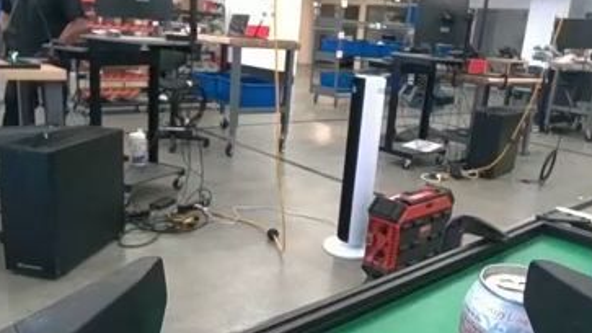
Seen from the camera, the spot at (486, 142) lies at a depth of 3.5 m.
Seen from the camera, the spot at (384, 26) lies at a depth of 5.0 m.
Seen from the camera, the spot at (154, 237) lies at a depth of 2.4 m.
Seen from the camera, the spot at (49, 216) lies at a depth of 2.0 m.
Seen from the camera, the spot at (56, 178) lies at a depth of 2.0 m.
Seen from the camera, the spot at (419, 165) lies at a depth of 3.7 m.
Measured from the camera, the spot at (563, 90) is 4.9 m away.
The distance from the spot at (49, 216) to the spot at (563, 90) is 4.6 m.
